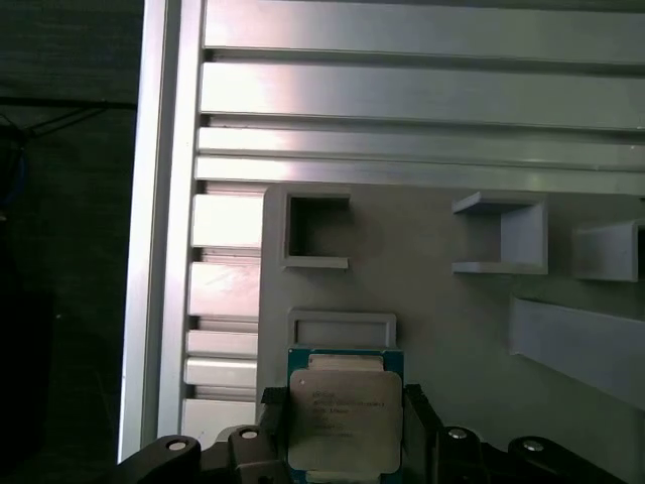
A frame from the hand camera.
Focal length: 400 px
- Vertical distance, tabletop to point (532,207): 0.040 m.
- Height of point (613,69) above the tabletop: 0.000 m.
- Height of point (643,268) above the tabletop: 0.019 m.
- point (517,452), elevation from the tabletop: 0.124 m.
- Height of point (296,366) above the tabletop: 0.078 m.
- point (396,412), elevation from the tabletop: 0.079 m.
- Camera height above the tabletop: 0.233 m.
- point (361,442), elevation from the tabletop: 0.079 m.
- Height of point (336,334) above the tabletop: 0.016 m.
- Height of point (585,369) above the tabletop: 0.065 m.
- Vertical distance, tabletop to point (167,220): 0.000 m.
